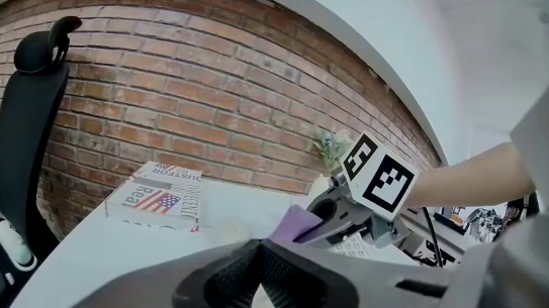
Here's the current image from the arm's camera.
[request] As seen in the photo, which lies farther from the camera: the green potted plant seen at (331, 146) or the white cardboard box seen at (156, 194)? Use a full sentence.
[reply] Of the green potted plant seen at (331, 146) and the white cardboard box seen at (156, 194), the one sitting further away is the green potted plant.
